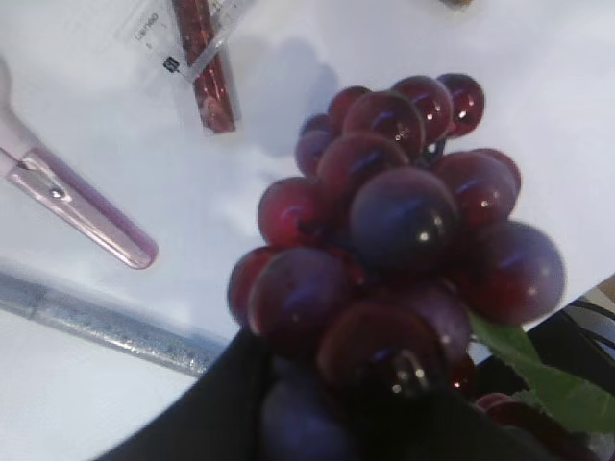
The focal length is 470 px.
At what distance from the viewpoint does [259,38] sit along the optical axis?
0.689ft

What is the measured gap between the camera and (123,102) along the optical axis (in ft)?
0.679

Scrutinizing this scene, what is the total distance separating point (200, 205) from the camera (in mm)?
223

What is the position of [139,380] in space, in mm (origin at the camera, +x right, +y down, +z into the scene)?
(-84, 83, 239)

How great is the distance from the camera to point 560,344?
11.33 inches

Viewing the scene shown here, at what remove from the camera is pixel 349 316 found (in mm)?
82

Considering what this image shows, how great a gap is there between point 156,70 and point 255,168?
0.060 m

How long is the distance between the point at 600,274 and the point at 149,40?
0.267 meters

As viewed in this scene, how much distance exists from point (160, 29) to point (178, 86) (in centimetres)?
2.4

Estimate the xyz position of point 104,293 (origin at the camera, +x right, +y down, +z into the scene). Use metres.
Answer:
(-0.097, 0.037, 0.225)

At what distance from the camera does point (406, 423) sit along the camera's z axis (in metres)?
0.071

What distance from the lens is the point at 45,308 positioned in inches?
8.38

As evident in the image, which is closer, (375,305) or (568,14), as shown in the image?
(375,305)

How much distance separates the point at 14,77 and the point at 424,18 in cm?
18.0

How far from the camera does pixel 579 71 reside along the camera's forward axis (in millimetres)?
241

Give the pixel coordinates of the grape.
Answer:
[404,241]

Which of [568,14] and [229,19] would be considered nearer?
[229,19]

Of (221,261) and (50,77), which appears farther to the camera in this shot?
(221,261)
